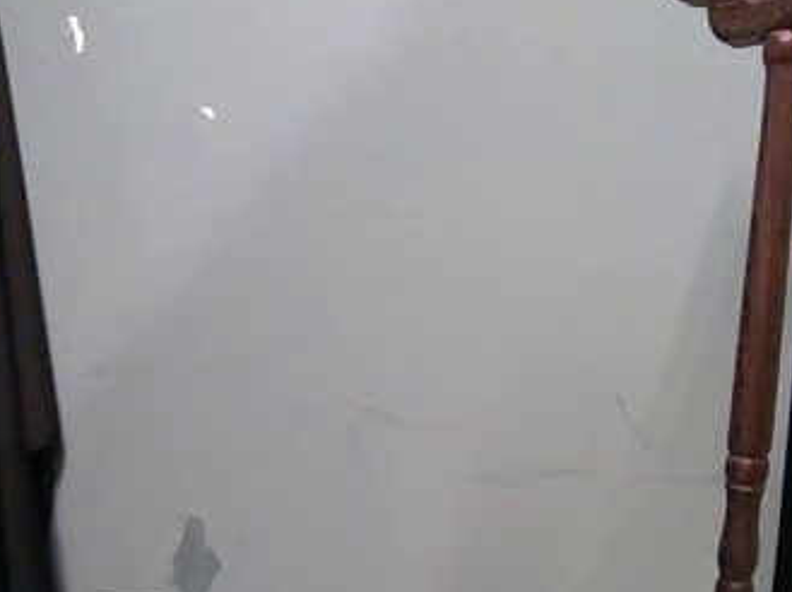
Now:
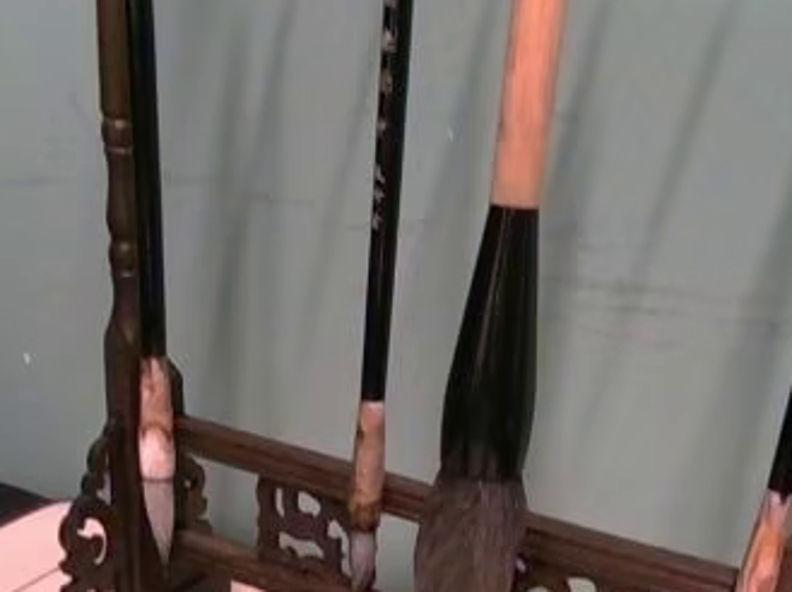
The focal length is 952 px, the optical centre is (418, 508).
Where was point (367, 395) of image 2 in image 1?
out of view
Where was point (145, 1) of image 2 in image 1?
out of view
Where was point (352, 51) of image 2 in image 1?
out of view
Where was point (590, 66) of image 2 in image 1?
out of view
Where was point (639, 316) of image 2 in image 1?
out of view
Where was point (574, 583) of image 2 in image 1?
out of view
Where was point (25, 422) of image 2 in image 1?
out of view
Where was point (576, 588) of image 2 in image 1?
out of view
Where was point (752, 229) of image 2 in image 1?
out of view
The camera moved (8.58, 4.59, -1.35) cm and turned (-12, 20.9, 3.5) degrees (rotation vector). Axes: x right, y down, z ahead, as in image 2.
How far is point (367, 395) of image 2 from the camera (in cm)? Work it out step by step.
In image 1: out of view, so can't triangulate
Depth by eye: about 28.1 cm
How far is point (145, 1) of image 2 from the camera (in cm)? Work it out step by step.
In image 1: out of view, so can't triangulate
Depth by eye: about 27.0 cm
